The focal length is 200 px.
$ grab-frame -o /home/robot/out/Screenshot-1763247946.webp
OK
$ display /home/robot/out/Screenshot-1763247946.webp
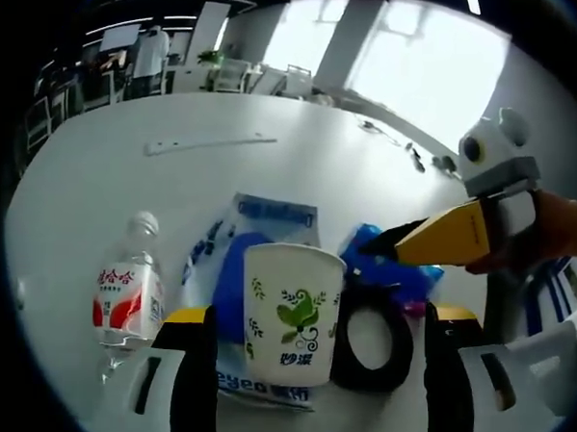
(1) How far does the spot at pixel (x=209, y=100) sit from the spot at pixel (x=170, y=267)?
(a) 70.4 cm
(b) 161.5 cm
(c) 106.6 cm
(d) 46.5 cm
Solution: a
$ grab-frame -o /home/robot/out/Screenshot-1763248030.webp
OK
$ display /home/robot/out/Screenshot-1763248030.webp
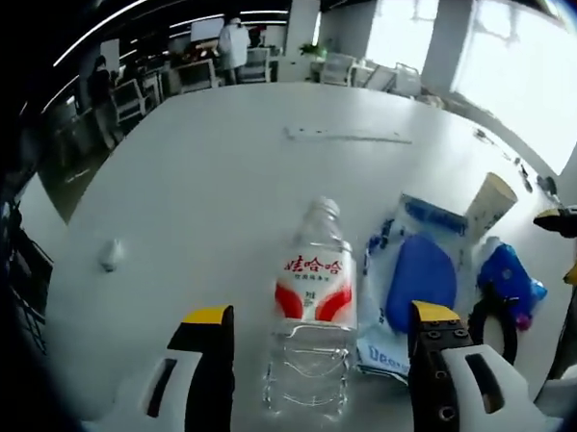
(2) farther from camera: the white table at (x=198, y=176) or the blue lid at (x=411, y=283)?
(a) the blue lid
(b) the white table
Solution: b
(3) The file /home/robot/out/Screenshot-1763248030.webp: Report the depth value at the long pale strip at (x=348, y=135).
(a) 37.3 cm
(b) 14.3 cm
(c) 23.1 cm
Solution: a
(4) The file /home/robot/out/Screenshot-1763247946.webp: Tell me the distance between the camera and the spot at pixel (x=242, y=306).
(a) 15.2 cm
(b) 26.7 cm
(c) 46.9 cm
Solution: a
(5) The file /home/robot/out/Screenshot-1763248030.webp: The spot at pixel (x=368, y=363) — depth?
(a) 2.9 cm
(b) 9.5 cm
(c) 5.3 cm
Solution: b
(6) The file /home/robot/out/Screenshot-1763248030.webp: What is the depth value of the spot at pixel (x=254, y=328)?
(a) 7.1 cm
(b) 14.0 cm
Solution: b
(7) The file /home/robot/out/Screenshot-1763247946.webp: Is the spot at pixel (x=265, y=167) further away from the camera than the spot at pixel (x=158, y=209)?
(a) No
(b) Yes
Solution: b
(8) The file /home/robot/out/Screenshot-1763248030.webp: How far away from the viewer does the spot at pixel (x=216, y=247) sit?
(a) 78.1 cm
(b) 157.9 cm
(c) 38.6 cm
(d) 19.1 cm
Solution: d
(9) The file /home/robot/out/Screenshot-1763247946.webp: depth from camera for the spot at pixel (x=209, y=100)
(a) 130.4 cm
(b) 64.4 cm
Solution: b
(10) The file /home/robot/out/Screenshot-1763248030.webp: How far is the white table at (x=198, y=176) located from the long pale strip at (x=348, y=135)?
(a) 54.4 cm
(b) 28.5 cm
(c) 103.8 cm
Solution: b
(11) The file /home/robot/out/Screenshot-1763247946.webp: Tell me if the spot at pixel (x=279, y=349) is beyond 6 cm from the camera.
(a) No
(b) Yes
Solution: b
